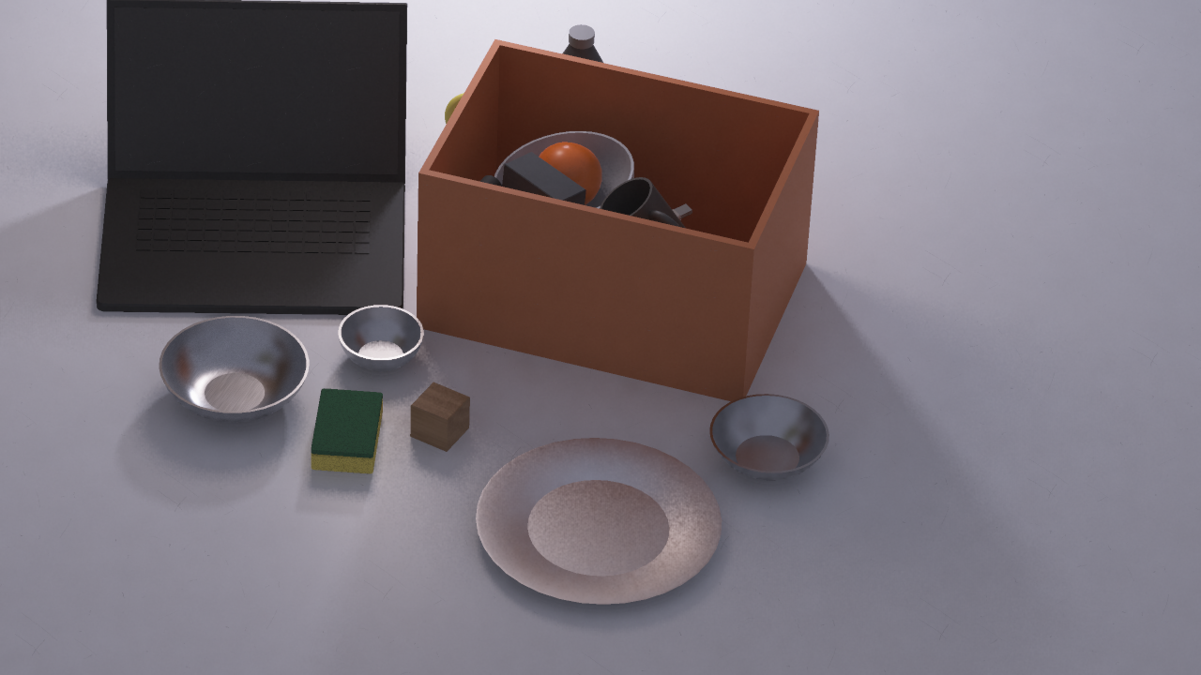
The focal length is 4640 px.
Measured in 3D, the distance from the laptop located at (254, 157) to the plate located at (599, 520) is 0.69 meters.
From the viewpoint of this photo, the bowl located at (768, 436) is 5.05 meters away.
In the real scene, point (793, 411) and point (655, 29) are separated by 0.74 meters, point to point.
The plate located at (599, 520) sits 4.94 meters from the camera.
The laptop located at (254, 157) sits 5.34 meters from the camera.
The range from the camera to point (793, 411) is 5.05 meters.
